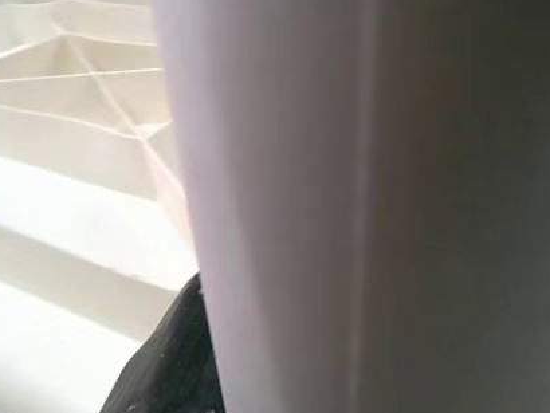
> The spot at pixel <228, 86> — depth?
4.9 cm from the camera.
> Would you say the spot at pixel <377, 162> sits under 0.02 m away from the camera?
No
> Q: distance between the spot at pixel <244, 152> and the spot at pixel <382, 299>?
Close to 1.9 cm.
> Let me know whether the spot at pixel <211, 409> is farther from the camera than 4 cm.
Yes
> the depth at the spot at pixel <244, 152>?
Around 5.1 cm.
